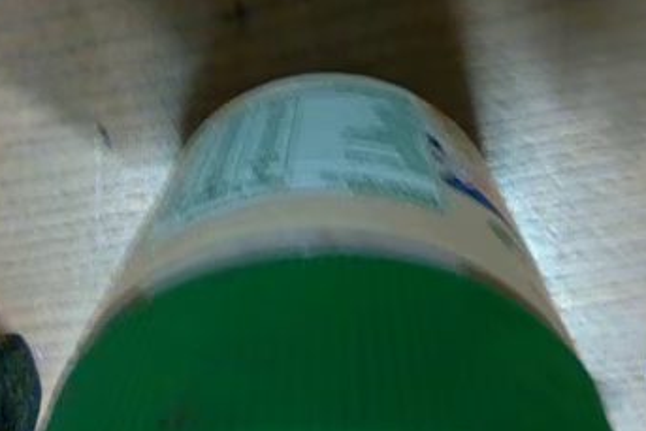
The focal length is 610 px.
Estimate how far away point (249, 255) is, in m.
0.065
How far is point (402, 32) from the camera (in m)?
0.114
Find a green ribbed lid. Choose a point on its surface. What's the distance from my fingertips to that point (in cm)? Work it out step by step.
Where the fingertips would meet: at (328, 378), depth ~ 9.5 cm
Green ribbed lid: at (341, 373), depth ~ 5.0 cm
Forward = object depth - fingertip depth = 5.0 - 9.5 = -4.5 cm
Right of the fingertips ~ 0.1 cm
Down from the fingertips ~ -1.7 cm
Total distance = sqrt(forward**2 + right**2 + down**2) = sqrt((-4.5)**2 + 0.1**2 + (-1.7)**2) = 4.8 cm
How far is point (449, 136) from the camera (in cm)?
10.5
